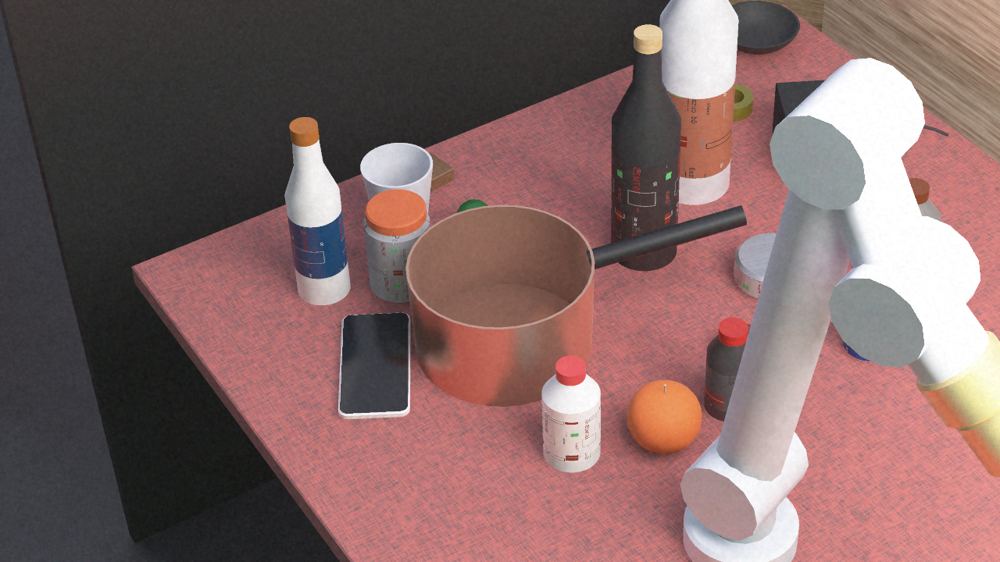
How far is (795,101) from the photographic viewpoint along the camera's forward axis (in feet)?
7.571

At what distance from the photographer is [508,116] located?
7.971 feet

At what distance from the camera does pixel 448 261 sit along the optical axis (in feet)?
7.019

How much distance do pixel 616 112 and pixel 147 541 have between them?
1.172 meters

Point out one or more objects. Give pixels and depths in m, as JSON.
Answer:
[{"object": "bottle", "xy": [723, 365], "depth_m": 1.970}]

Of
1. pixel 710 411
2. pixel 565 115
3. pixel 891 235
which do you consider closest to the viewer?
pixel 891 235

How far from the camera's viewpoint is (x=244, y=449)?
2.900 metres

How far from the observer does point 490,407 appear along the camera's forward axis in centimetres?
204.8

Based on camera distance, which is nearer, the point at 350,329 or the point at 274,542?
the point at 350,329

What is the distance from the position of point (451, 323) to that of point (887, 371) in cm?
47.5

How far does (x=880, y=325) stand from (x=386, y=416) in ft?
2.240

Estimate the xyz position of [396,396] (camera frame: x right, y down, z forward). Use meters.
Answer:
(-0.110, 0.123, 2.053)

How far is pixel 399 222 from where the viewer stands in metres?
2.103

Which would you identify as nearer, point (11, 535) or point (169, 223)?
point (169, 223)

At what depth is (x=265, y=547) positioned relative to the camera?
2.871m

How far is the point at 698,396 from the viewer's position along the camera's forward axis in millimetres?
2050

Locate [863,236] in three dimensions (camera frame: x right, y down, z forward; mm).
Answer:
(282, -34, 1500)

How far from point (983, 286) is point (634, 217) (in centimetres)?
39.8
